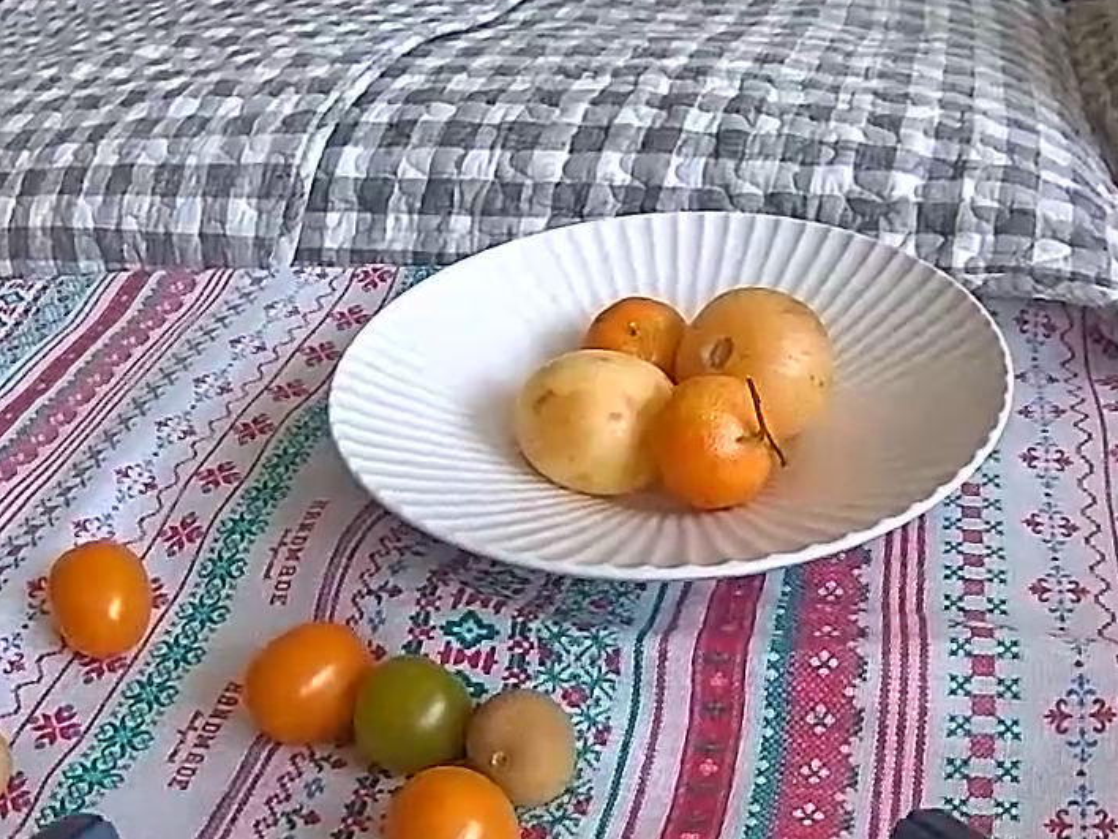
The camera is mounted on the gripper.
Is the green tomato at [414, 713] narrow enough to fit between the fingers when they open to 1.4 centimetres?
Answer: No
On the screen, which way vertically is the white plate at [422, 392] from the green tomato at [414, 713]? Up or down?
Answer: up
